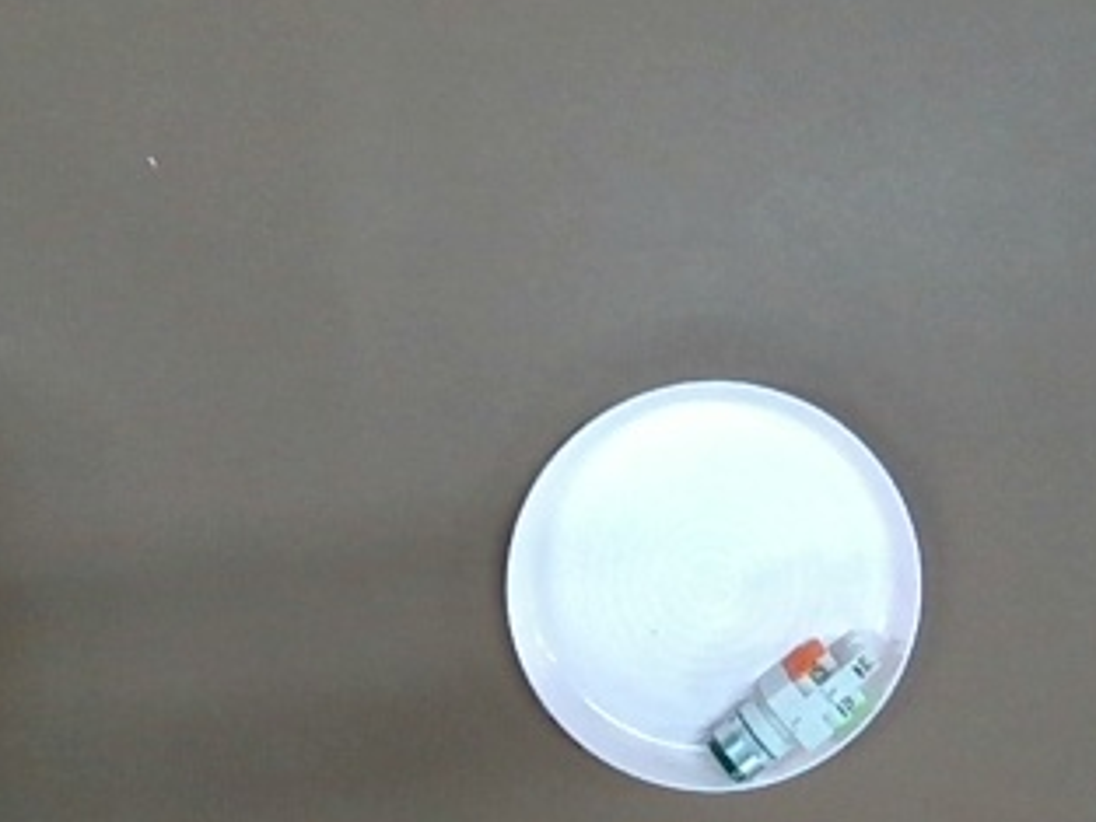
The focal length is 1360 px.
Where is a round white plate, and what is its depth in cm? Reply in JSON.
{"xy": [712, 529], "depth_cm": 61.4}
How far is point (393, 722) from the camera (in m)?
0.626
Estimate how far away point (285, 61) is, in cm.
60.6
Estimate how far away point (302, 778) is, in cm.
62.8
